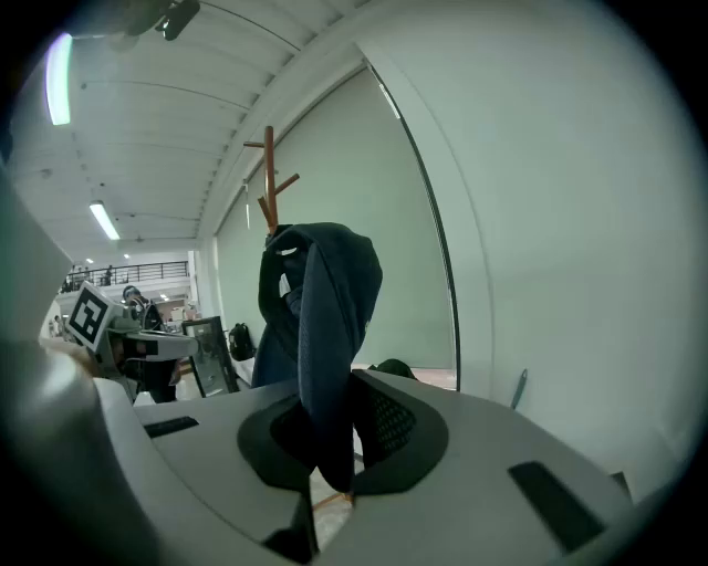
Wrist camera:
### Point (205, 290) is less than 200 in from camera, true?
Yes.

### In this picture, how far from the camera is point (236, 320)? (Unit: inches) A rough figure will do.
96

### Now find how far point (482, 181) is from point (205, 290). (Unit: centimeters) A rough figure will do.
485

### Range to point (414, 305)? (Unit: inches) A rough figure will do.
29

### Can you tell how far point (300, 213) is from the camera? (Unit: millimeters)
1104

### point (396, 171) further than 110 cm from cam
No.

